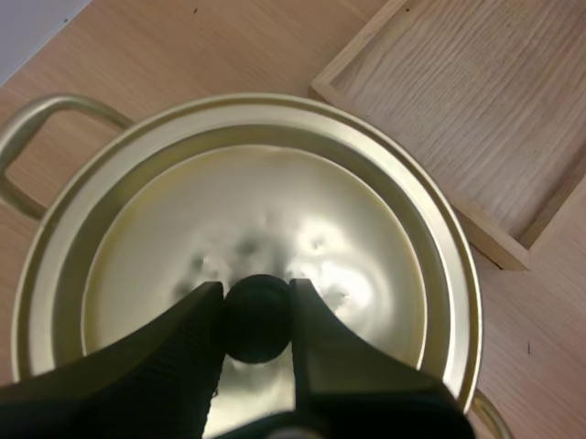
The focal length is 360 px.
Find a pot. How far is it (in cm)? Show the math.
Location: (224, 187)
Edge pixels: (39, 224), (476, 276)
Size in the image = sqrt((476 - 39)**2 + (276 - 224)**2) = 440 px
Actual size ~ 16.3 cm
Distance from the camera = focal length * actual size / size in the image = 360 * 16.3 / 440 = 13.3 cm
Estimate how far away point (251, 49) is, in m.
0.224
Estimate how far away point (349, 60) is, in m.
0.202
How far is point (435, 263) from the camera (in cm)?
14.2
